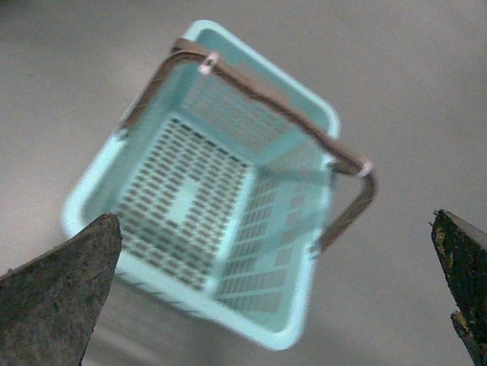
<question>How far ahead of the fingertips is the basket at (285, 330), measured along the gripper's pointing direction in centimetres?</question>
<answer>17.3</answer>
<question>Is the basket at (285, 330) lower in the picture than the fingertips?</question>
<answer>yes</answer>
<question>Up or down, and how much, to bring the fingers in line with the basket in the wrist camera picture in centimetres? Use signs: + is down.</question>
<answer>+30.4</answer>
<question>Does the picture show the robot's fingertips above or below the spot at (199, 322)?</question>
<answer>above</answer>
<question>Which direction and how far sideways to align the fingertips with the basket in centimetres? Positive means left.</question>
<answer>-4.6</answer>
